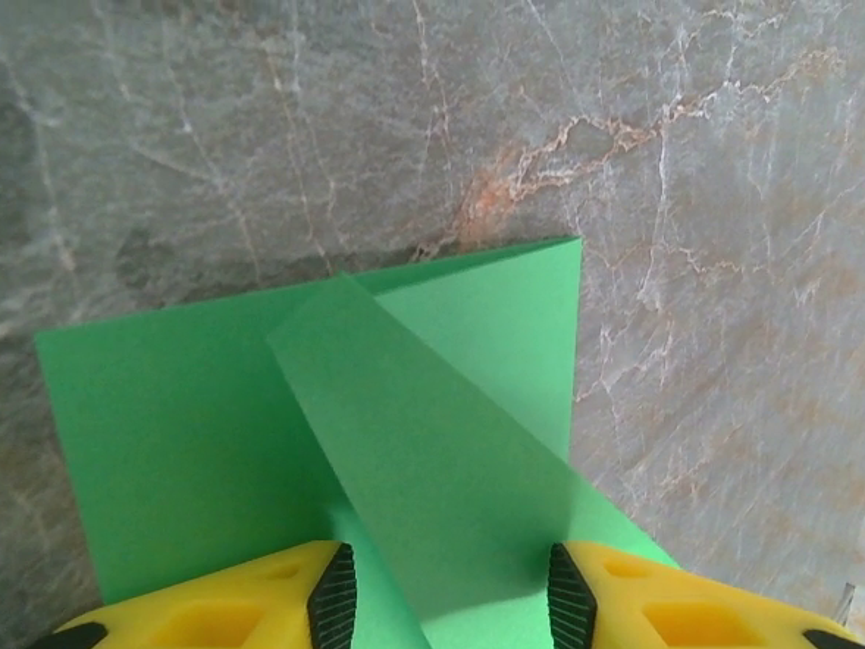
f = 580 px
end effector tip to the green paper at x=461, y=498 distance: 1.4 cm
